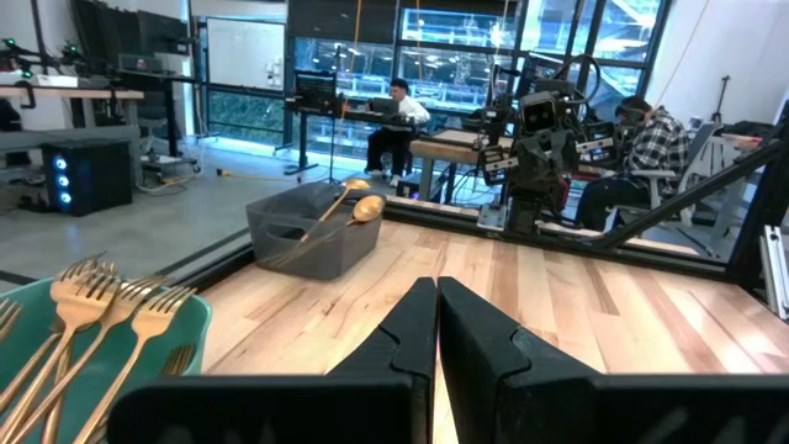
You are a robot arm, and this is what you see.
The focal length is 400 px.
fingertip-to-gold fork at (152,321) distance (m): 0.248
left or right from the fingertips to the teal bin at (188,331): left
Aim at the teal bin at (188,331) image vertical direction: down
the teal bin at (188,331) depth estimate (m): 0.297
